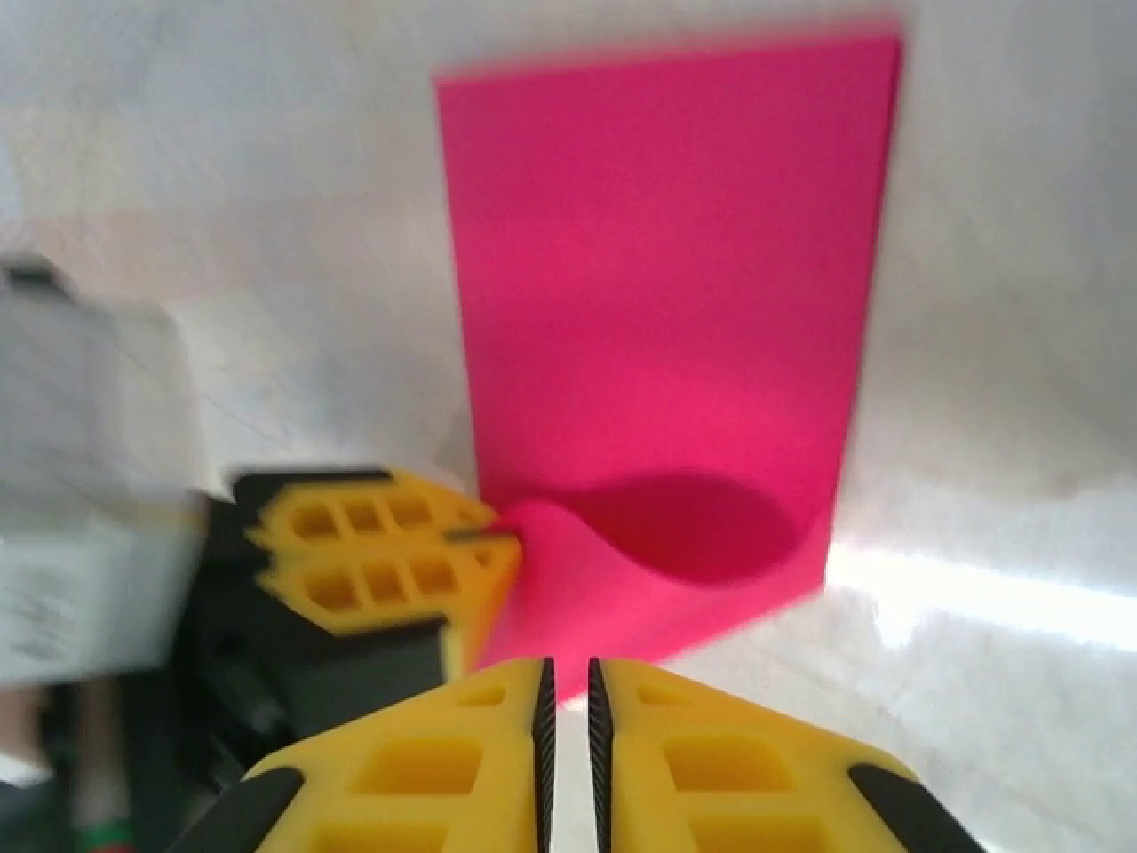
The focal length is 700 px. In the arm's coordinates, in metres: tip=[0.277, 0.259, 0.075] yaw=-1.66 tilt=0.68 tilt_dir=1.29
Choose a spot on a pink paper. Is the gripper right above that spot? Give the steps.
Pink paper: at (665, 212)
Spot straight below the gripper: (768, 520)
Error right in the picture: about -0.025 m
Error up in the picture: about 0.059 m
Picture right, in the arm's axes = (cos(yaw), sin(yaw)) = (cos(-1.66), sin(-1.66)) = (-0.089, -0.996)
Picture up, in the arm's axes = (-sin(yaw), cos(yaw)) = (0.996, -0.089)
Move = error right * picture right + error up * picture up = -0.025 * (-0.089, -0.996) + 0.059 * (0.996, -0.089) = (0.061, 0.020) m
Goal = tip + move = (0.277, 0.259) + (0.061, 0.020) = (0.338, 0.279) m
Distance to move = sqrt(0.061^2 + 0.020^2) = 0.064 m
Lined up (within 0.02 m)? 0.064 >= 0.02, so no
